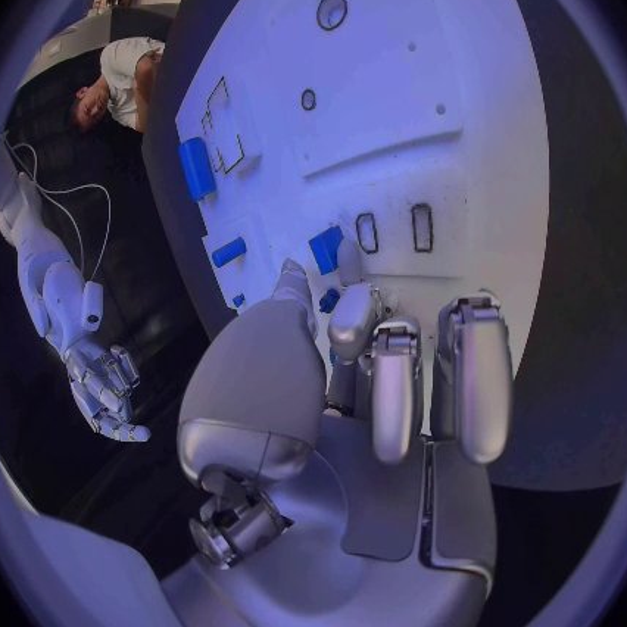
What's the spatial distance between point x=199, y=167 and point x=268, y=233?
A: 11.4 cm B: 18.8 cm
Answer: A: 11.4 cm
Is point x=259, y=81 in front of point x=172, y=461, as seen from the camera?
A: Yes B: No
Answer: A: Yes
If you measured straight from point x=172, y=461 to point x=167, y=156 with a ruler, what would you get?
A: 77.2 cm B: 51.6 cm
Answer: A: 77.2 cm
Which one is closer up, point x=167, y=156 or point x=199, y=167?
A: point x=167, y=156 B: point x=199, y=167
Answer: B: point x=199, y=167
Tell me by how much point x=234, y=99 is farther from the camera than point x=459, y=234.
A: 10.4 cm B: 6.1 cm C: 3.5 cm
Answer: C: 3.5 cm
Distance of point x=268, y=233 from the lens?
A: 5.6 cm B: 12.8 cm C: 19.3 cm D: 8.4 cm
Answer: C: 19.3 cm
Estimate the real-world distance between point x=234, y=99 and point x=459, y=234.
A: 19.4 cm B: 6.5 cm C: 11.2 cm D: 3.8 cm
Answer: A: 19.4 cm
